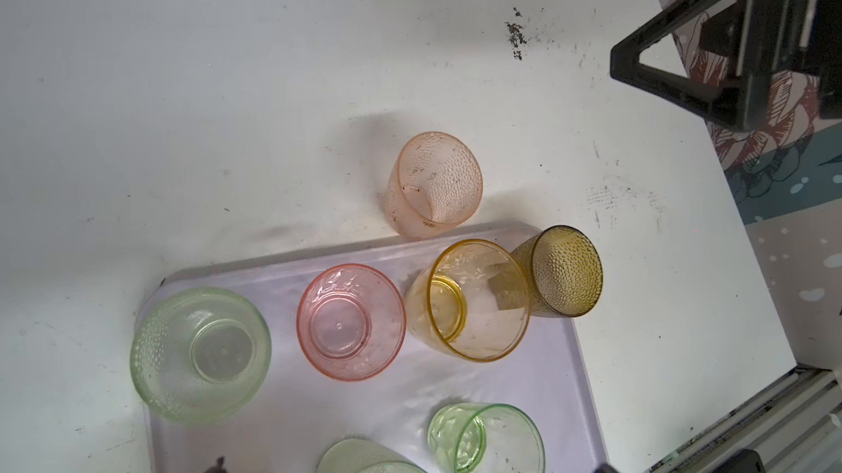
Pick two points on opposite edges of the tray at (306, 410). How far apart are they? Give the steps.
Physical span: about 39.0 cm
Edges: (150, 451), (589, 387)
Span in pixels = sqrt((589 - 150)^2 + (451 - 387)^2) = 444 px
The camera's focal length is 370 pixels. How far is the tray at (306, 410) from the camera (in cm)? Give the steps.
Distance from the camera = focal length * physical span / span in pixels = 370 * 39.0 / 444 = 32.5 cm
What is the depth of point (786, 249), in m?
0.533
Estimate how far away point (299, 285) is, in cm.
31.3
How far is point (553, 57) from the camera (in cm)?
45.7
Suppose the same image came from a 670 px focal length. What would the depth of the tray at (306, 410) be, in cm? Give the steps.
Distance from the camera = focal length * physical span / span in pixels = 670 * 39.0 / 444 = 58.9 cm
